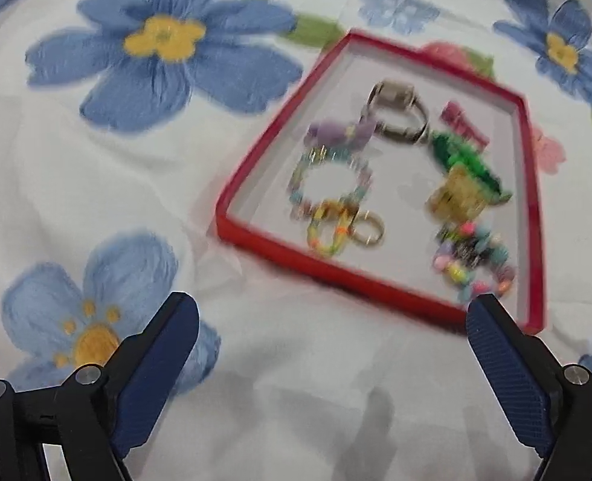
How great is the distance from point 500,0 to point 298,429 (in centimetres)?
64.8

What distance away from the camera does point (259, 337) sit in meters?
0.160

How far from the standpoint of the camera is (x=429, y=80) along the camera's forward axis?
36.4 cm

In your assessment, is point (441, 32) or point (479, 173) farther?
point (441, 32)

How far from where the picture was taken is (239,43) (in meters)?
0.329

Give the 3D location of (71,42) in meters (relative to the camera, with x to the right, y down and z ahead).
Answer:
(-0.234, -0.188, 0.287)

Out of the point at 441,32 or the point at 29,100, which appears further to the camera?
the point at 441,32

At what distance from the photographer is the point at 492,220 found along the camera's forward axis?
26.6 centimetres

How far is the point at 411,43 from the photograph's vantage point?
39.7 centimetres

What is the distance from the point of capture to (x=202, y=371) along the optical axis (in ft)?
0.470

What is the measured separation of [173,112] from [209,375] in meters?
0.207

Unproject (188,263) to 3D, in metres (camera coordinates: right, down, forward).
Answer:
(-0.053, 0.012, 0.178)

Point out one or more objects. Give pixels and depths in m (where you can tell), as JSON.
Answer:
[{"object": "pink clip", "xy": [464, 122], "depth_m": 0.316}, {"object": "green bracelet", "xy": [464, 157]}, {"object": "watch", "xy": [398, 114], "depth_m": 0.324}, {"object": "red-rimmed tray", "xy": [253, 168], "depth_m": 0.250}]

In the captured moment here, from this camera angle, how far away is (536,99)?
1.226 ft

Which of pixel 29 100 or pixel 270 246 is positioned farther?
pixel 29 100

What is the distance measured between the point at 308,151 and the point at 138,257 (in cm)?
15.5

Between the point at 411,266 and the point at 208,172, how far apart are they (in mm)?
150

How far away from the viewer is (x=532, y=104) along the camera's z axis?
0.368 metres
